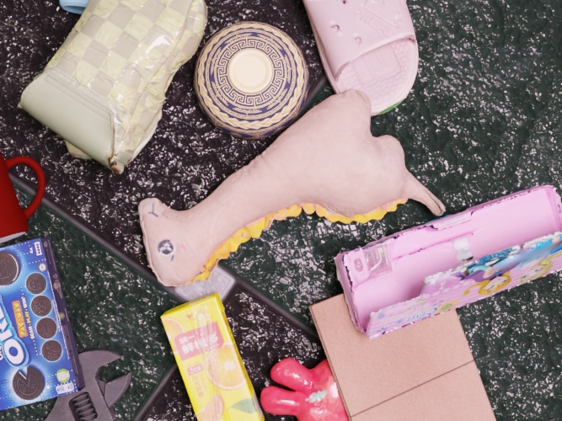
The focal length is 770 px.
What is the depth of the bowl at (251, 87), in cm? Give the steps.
Edges: (251, 21), (251, 138)
Actual size ≈ 11.1 cm
Size in pixels = 138 - 21 = 117 px
Distance from the camera = focal length · actual size / size in pixels = 770 · 11.1 / 117 = 73.1 cm
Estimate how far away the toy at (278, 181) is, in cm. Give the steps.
Edges: (140, 221), (404, 150)
Actual size ≈ 25.9 cm
Size in pixels = √((404 - 140)² + (221 - 150)²) = 273 px
Distance from the camera = focal length · actual size / size in pixels = 770 · 25.9 / 273 = 73.1 cm
